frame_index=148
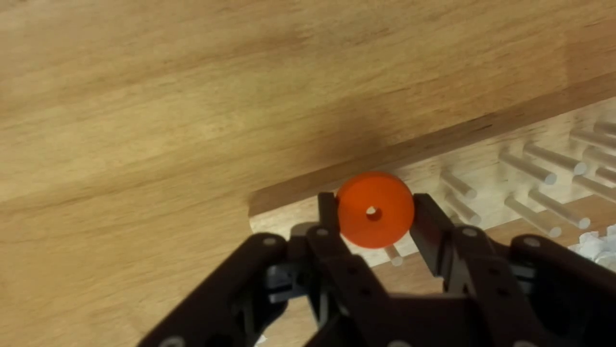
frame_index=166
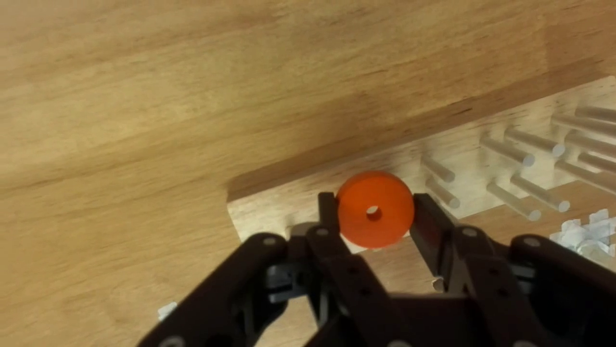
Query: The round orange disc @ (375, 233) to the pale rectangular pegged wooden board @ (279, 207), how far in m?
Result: I get 0.056 m.
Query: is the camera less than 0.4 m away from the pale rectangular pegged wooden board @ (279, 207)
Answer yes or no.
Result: yes
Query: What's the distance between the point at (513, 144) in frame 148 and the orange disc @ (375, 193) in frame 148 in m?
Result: About 0.091 m.
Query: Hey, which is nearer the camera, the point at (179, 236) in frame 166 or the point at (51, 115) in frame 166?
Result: I'd say the point at (51, 115) in frame 166.
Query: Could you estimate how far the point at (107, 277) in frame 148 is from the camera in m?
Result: Approximately 0.200 m.
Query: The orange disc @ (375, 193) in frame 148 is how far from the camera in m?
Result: Maybe 0.155 m.
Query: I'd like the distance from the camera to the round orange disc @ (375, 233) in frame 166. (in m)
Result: I'd estimate 0.158 m.
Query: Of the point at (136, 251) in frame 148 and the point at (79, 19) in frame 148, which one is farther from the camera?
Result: The point at (136, 251) in frame 148, I'd say.
